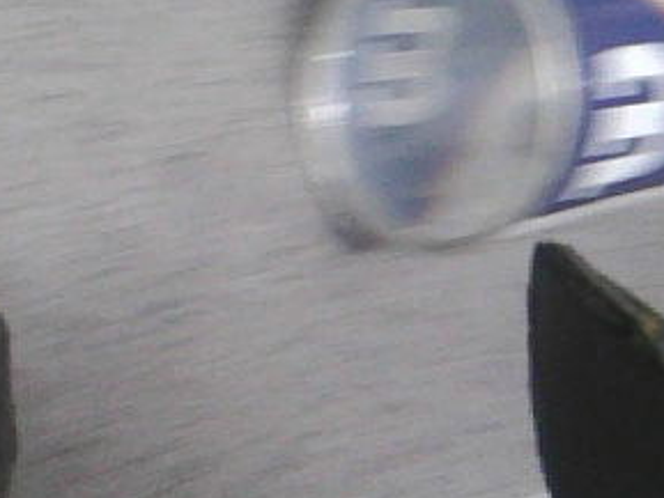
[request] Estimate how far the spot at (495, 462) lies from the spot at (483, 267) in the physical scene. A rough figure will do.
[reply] Around 0.05 metres
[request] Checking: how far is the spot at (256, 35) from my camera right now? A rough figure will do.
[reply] Around 0.28 metres
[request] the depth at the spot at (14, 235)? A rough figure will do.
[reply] Around 0.23 metres
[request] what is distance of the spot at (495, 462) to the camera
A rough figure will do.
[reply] Around 0.30 metres
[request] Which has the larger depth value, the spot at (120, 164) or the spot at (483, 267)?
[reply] The spot at (483, 267)
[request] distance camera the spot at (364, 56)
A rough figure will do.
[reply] Around 0.27 metres
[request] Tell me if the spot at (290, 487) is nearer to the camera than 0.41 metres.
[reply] Yep
